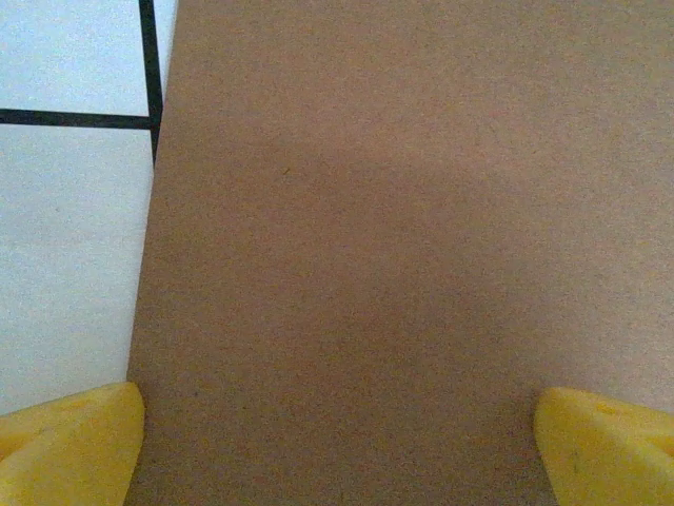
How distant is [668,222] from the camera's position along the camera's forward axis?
0.336 feet

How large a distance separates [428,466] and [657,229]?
0.08 m

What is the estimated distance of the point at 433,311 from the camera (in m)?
0.10

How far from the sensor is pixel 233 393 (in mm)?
95

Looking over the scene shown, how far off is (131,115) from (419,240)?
8.2 cm

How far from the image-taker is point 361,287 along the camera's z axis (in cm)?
10.0

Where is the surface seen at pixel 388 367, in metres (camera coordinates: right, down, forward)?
(0.012, 0.026, 0.098)

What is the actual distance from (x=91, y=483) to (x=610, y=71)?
0.504 ft

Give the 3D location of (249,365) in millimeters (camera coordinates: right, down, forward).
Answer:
(-20, 25, 97)

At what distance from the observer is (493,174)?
0.10 m

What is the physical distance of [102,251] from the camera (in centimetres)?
10.0

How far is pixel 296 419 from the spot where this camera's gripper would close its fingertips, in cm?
1.1

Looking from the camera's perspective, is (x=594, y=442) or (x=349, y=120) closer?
(x=594, y=442)

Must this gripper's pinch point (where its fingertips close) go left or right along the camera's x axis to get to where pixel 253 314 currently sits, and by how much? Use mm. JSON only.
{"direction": "left", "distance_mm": 21}

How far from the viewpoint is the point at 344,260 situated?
0.10 m

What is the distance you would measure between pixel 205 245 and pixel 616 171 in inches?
4.13

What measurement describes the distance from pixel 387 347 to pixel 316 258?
0.03 m

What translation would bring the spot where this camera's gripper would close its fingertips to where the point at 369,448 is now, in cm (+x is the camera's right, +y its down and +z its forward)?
(0.6, 1.0, 0.2)

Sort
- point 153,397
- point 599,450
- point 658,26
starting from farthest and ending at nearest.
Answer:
point 658,26 → point 153,397 → point 599,450

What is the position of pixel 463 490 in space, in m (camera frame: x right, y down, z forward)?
(0.030, 0.054, 0.095)

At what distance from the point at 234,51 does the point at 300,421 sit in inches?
3.79

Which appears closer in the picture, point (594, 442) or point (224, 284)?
point (594, 442)

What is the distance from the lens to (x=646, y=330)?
0.10 m

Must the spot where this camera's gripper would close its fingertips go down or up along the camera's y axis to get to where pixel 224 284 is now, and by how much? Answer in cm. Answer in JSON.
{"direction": "up", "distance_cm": 2.7}

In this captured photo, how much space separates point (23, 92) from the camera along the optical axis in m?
0.10

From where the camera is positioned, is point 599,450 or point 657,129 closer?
point 599,450

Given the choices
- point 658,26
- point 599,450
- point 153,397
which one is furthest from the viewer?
point 658,26
